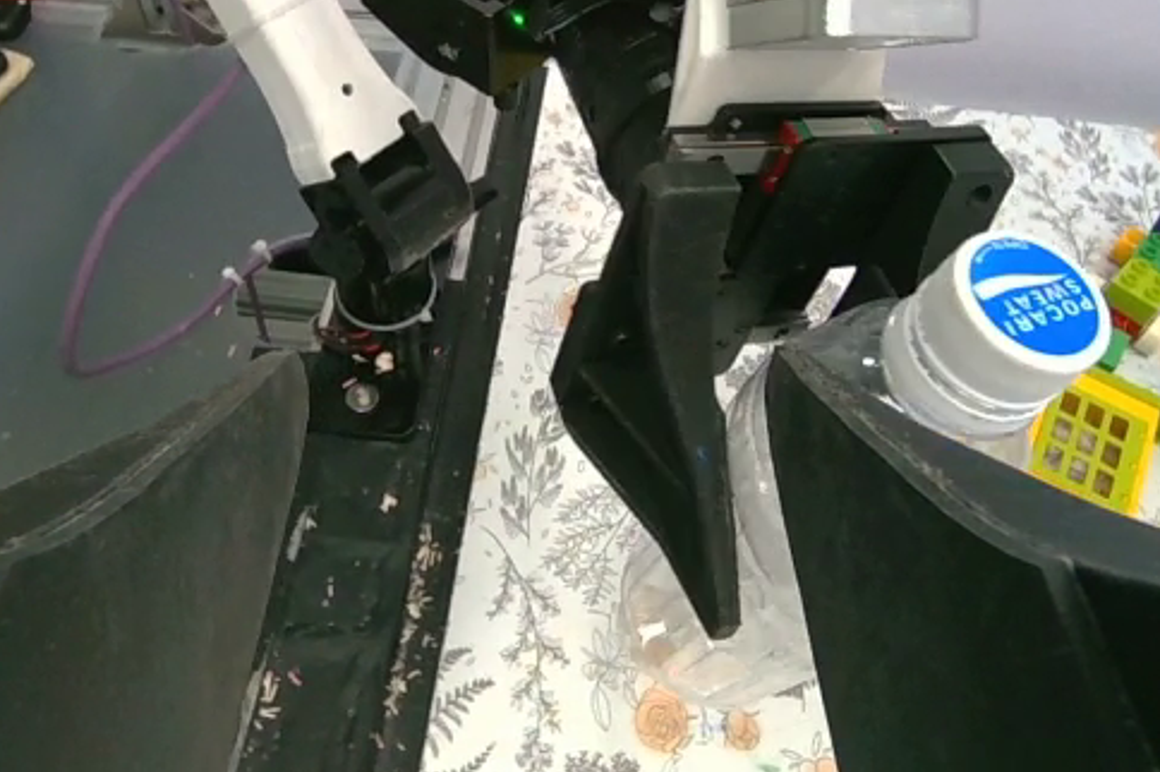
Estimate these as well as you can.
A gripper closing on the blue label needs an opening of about 24 millimeters.
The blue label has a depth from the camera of 162 millimeters.
